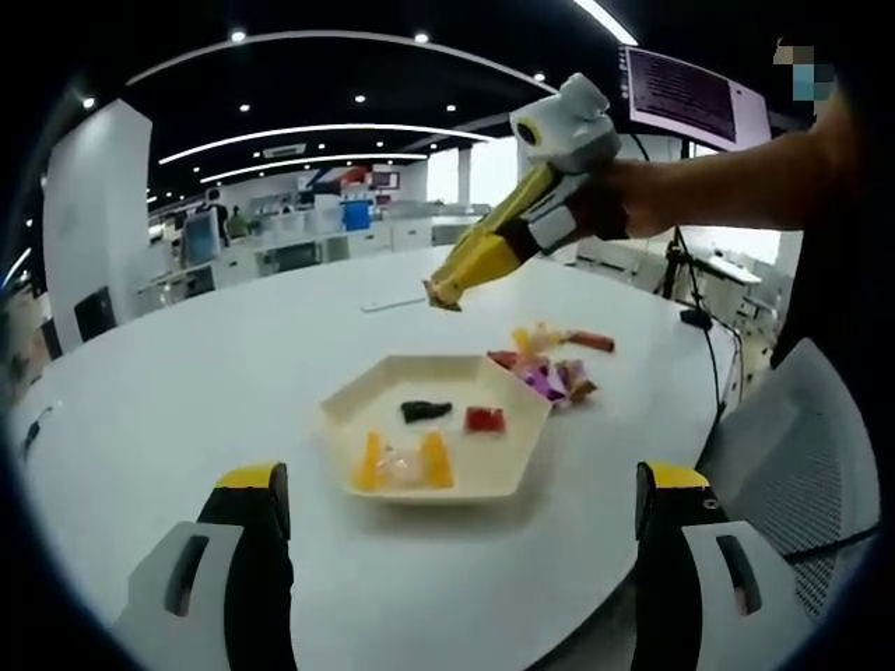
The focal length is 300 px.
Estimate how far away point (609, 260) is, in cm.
450.9
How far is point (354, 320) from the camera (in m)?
0.535
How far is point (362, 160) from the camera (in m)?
5.837
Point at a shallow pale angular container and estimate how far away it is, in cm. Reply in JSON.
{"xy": [490, 462], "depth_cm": 24.2}
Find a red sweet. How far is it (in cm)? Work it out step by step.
Pixel: (480, 418)
Edges: (466, 419), (504, 419)
Apparent span = 504 - 466 = 38 px
Real span: about 3.7 cm
Distance from the camera = focal length * real span / apparent span = 300 * 3.7 / 38 = 29.2 cm
